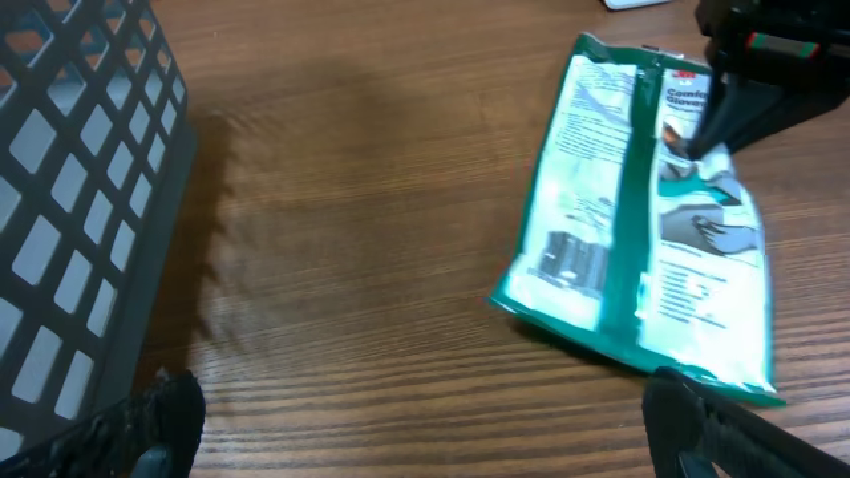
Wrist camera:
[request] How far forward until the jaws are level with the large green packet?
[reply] Approx. 5.0 in
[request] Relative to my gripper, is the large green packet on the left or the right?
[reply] Right
